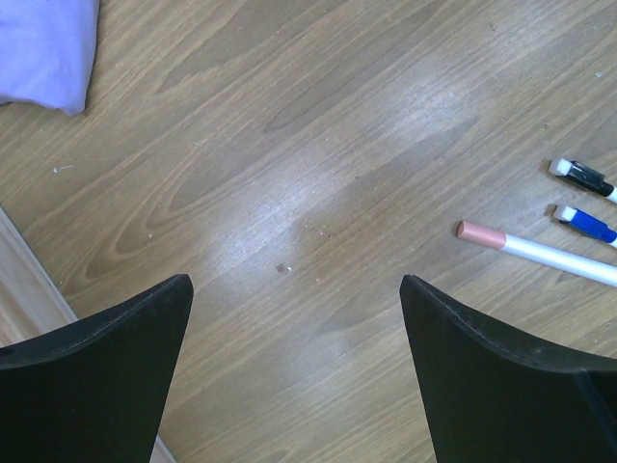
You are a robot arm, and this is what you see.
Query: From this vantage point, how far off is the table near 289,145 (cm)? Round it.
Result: The depth is 28 centimetres.
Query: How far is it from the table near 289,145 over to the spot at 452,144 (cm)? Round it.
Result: It's about 12 centimetres.
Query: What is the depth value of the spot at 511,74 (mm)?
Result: That's 257 millimetres.
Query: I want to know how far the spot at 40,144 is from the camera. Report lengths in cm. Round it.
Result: 30 centimetres, roughly.
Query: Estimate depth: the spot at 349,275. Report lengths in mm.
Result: Depth: 285 millimetres.
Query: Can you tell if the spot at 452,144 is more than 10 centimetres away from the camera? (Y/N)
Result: Y
